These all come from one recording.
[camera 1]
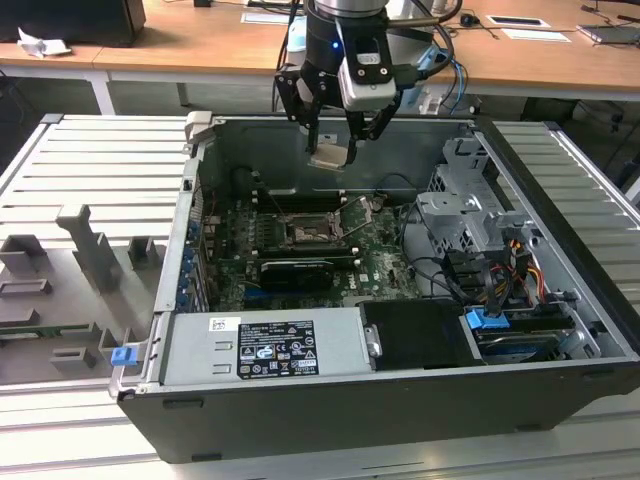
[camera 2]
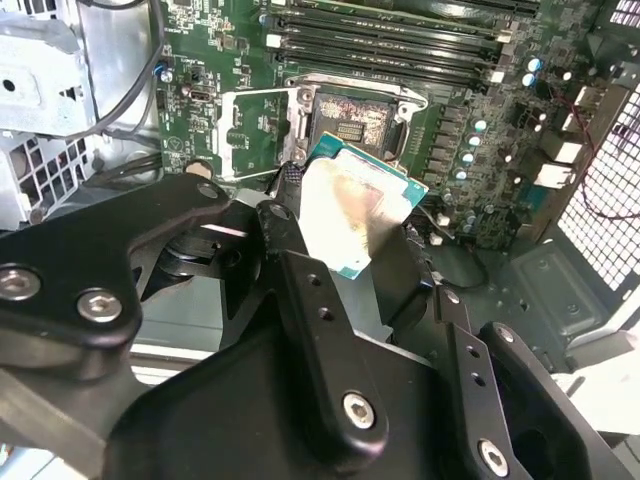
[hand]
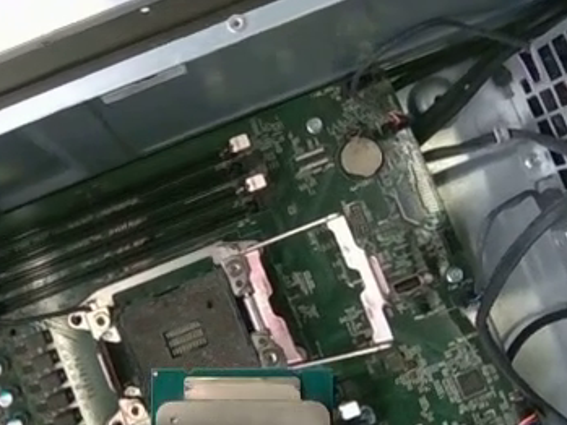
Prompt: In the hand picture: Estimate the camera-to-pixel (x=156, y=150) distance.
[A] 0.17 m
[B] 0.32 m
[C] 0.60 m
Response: B

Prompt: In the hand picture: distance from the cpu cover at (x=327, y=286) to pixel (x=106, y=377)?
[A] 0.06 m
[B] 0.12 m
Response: B

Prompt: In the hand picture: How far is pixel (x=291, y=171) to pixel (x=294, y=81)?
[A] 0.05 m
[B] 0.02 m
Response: A

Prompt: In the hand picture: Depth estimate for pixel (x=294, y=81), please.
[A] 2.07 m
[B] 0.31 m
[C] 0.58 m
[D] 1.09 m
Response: B

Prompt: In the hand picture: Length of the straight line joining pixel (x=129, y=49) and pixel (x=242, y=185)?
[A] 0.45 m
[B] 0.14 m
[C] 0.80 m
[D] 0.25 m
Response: B

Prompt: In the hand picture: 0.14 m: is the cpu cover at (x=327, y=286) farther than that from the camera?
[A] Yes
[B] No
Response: A

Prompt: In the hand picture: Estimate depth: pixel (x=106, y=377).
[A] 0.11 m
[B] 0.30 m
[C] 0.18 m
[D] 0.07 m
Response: B

